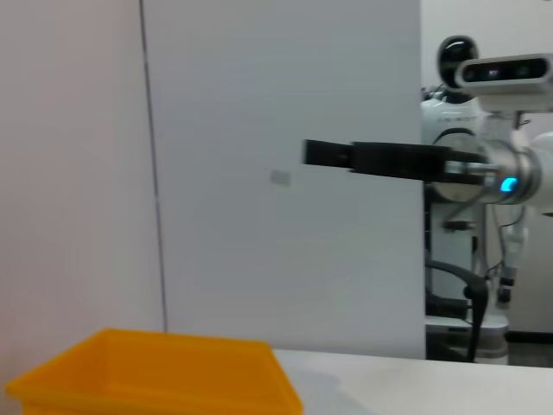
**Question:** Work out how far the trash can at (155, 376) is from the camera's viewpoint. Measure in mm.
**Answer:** Approximately 535mm.

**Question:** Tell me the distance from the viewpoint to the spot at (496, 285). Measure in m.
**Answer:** The camera is 2.323m from the spot at (496, 285).

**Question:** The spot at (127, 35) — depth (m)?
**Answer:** Maybe 0.756m.

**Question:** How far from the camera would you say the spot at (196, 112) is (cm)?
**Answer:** I'd estimate 79.2cm.

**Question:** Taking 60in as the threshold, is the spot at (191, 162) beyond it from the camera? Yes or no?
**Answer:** no

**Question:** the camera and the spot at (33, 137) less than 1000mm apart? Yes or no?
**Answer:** yes

